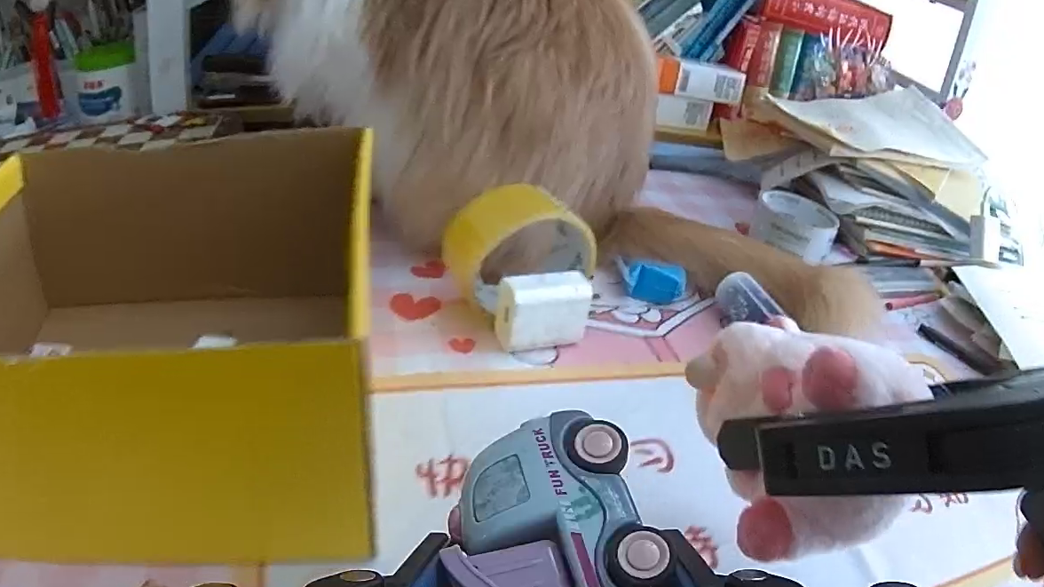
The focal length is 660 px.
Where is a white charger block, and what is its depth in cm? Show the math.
Location: (544, 312)
Opposite edges: (495, 315), (590, 307)
Size in the image = √((590 − 495)² + (315 − 307)²) = 95 px
Real size ≈ 5.7 cm
Distance = focal length × real size ÷ size in the image = 660 × 5.7 ÷ 95 = 39.6 cm
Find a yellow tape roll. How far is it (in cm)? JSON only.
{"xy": [504, 211], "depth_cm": 38.7}
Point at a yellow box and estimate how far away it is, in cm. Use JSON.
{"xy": [130, 448], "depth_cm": 20.1}
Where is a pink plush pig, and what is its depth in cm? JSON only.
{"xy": [850, 368], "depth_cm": 20.1}
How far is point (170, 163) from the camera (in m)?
0.326
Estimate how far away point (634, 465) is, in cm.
34.4
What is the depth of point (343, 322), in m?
0.391
